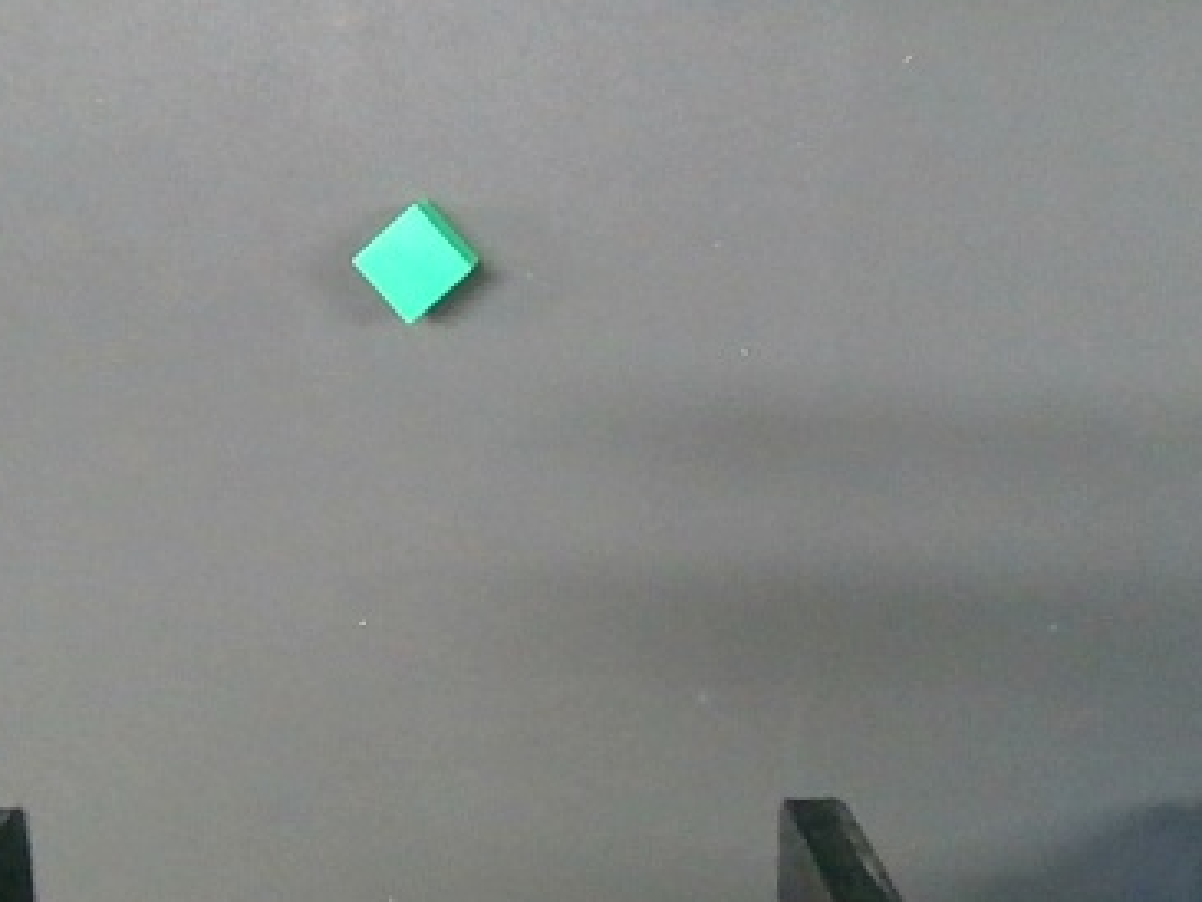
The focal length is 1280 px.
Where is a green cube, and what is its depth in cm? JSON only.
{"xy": [419, 258], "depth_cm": 51.5}
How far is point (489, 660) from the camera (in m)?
0.588
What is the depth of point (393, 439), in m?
0.567
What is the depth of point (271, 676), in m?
0.599
